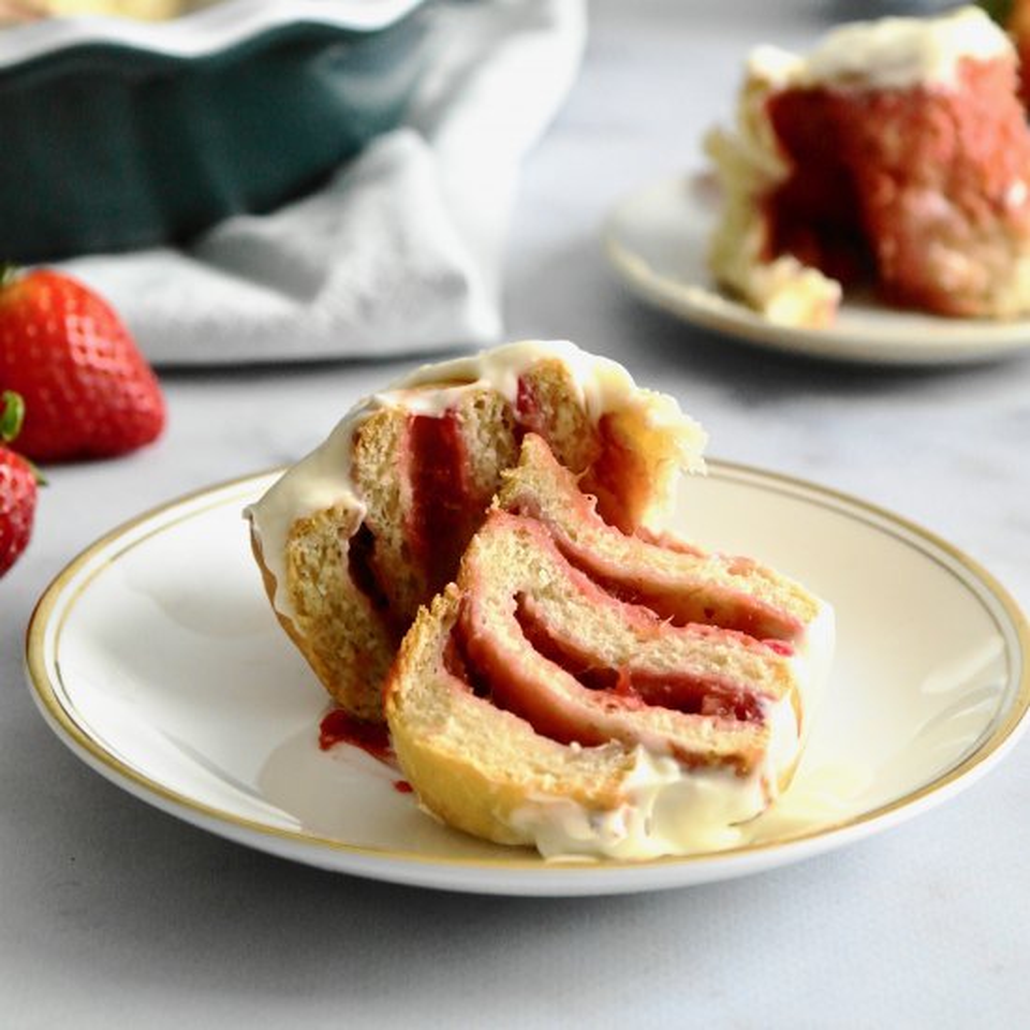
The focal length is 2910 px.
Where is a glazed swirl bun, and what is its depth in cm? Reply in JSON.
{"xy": [444, 493], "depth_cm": 49.7}
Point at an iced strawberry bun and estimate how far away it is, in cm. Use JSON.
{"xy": [542, 611], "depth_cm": 47.1}
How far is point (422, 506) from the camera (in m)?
0.495
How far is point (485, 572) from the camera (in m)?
0.474
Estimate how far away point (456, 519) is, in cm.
49.9
